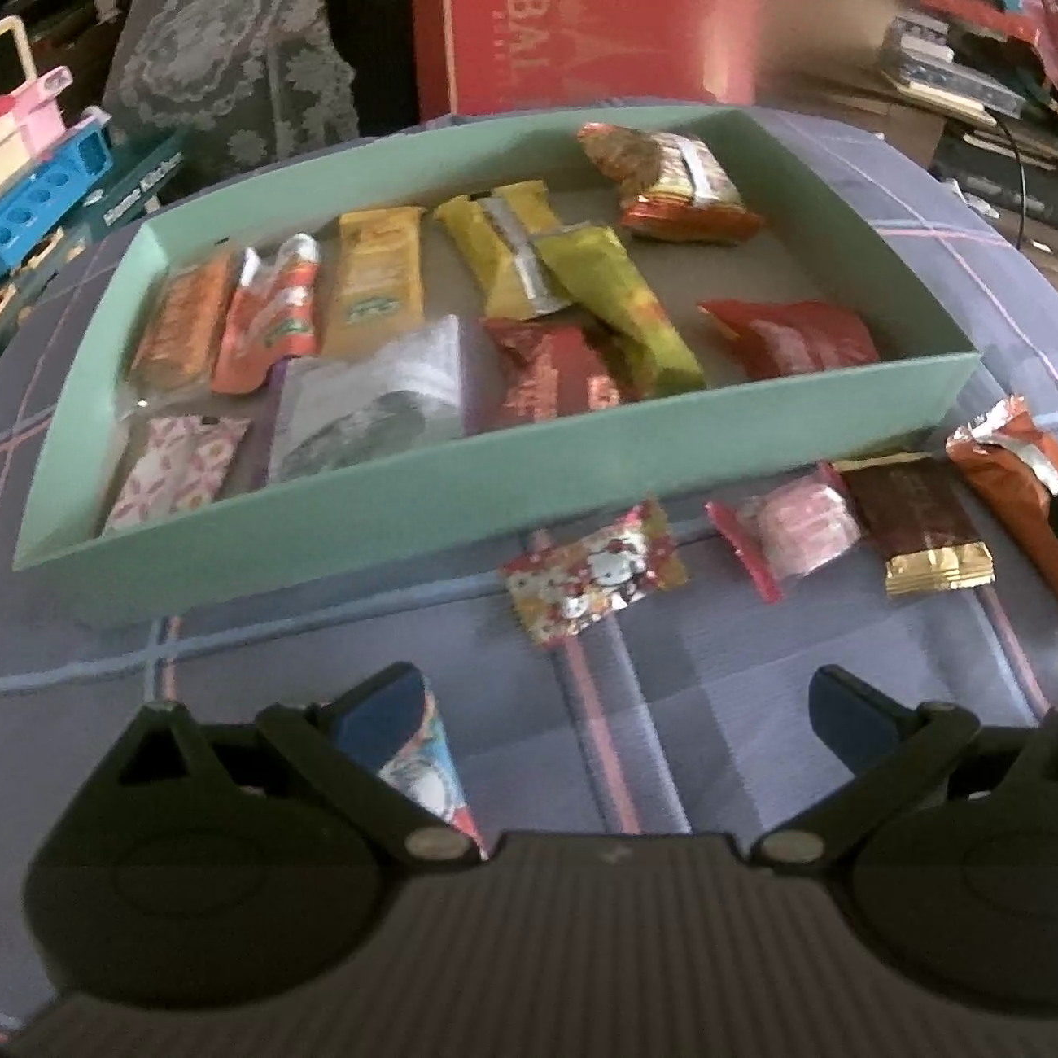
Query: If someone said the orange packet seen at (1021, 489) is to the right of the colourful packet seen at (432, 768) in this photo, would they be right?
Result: yes
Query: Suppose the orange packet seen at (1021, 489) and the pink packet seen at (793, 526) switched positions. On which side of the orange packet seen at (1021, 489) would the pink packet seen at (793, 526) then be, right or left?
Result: right
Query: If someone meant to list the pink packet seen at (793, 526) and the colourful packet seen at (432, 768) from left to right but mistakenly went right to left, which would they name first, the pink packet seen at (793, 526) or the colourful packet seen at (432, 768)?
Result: the pink packet
